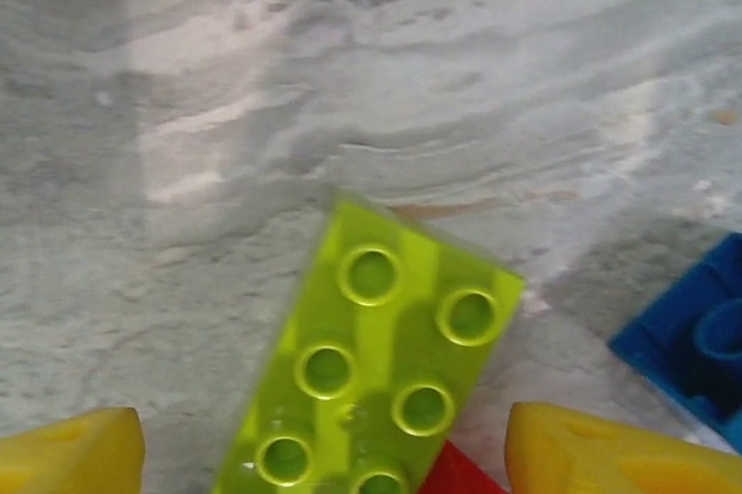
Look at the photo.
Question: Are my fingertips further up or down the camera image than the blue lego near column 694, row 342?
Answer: Down.

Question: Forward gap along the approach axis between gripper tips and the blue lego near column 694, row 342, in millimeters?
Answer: ~10 millimeters.

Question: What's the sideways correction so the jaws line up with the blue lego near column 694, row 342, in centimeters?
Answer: Right by 6.5 centimeters.

